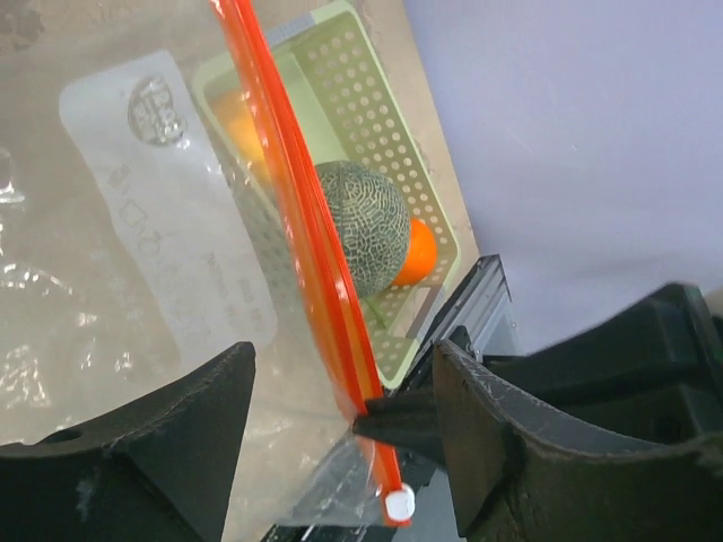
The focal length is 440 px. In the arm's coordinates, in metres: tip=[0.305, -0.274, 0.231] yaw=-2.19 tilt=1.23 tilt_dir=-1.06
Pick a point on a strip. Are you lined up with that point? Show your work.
Strip: pixel (296, 209)
Spot straight below the gripper: (93, 352)
Offset right in the picture ≈ 0.008 m
Offset up in the picture ≈ 0.059 m
Picture right, in the arm's axes = (cos(yaw), sin(yaw)) = (cos(-2.19), sin(-2.19)) = (-0.580, -0.814)
Picture up, in the arm's axes = (-sin(yaw), cos(yaw)) = (0.814, -0.580)
Move = offset right × picture right + offset up × picture up = 0.008 × (-0.580, -0.814) + 0.059 × (0.814, -0.580) = (0.043, -0.041) m
New position = tip + move = (0.305, -0.274) + (0.043, -0.041) = (0.348, -0.315) m
Distance to move = √(0.043² + (-0.041)²) = 0.059 m
Lined up (within 0.02 m)? 0.059 ≥ 0.02, so no
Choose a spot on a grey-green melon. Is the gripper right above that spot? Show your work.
Grey-green melon: pixel (364, 212)
Spot straight below the gripper: (93, 352)
Offset right in the picture ≈ 0.131 m
Offset up in the picture ≈ 0.103 m
Picture right, in the arm's axes = (cos(yaw), sin(yaw)) = (cos(-2.19), sin(-2.19)) = (-0.580, -0.814)
Picture up, in the arm's axes = (-sin(yaw), cos(yaw)) = (0.814, -0.580)
Move = offset right × picture right + offset up × picture up = 0.131 × (-0.580, -0.814) + 0.103 × (0.814, -0.580) = (0.008, -0.166) m
New position = tip + move = (0.305, -0.274) + (0.008, -0.166) = (0.313, -0.440) m
Distance to move = √(0.008² + (-0.166)²) = 0.166 m
Lined up (within 0.02 m)? 0.166 ≥ 0.02, so no
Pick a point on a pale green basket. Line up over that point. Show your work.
Pale green basket: pixel (384, 107)
Spot straight below the gripper: (93, 352)
Offset right in the picture ≈ 0.209 m
Offset up in the picture ≈ 0.242 m
Picture right, in the arm's axes = (cos(yaw), sin(yaw)) = (cos(-2.19), sin(-2.19)) = (-0.580, -0.814)
Picture up, in the arm's axes = (-sin(yaw), cos(yaw)) = (0.814, -0.580)
Move = offset right × picture right + offset up × picture up = 0.209 × (-0.580, -0.814) + 0.242 × (0.814, -0.580) = (0.076, -0.310) m
New position = tip + move = (0.305, -0.274) + (0.076, -0.310) = (0.381, -0.584) m
Distance to move = √(0.076² + (-0.310)²) = 0.319 m
Lined up already (within 0.02 m)? 0.319 ≥ 0.02, so no
